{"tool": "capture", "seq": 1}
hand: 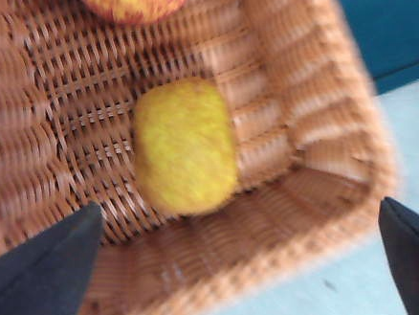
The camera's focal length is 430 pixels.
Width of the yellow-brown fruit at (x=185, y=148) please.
2.0 inches
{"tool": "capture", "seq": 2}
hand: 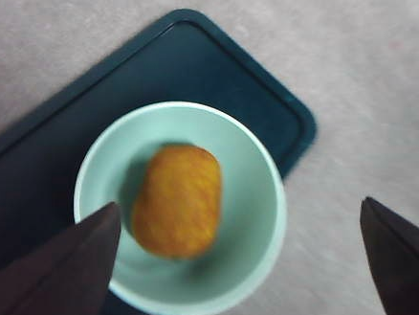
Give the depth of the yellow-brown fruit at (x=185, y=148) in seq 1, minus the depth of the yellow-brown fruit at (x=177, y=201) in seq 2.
-2.0 inches
